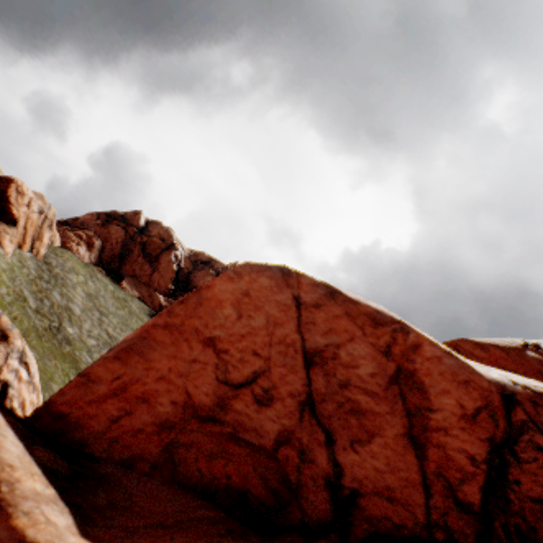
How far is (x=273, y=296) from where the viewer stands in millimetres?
23231

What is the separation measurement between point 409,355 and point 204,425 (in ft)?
26.5

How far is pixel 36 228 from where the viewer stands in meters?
49.7

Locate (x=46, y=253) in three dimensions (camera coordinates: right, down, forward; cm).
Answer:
(-2463, -207, 5574)

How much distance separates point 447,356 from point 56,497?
14.2 metres

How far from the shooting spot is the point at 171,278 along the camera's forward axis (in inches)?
2860

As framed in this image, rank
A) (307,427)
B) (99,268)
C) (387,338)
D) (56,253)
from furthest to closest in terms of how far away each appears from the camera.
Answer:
(99,268) > (56,253) > (387,338) > (307,427)

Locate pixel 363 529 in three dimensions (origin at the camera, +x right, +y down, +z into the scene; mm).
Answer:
(2779, 7932, 18337)

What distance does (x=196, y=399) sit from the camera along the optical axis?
65.8ft

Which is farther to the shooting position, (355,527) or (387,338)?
(387,338)

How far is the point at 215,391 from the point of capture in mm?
20476

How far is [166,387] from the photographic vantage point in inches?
782

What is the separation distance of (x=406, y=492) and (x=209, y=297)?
9.87 metres

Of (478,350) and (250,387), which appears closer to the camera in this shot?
(250,387)

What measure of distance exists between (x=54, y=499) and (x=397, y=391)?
1280 cm

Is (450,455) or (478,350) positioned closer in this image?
(450,455)

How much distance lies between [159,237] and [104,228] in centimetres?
788

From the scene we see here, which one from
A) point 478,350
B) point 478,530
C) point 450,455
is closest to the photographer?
point 478,530

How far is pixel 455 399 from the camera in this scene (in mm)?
19654

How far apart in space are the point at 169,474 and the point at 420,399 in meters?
9.03

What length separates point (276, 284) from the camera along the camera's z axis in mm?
23756

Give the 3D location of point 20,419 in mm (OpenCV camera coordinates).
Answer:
(-7253, 4158, 15309)

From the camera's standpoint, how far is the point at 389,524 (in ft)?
60.1
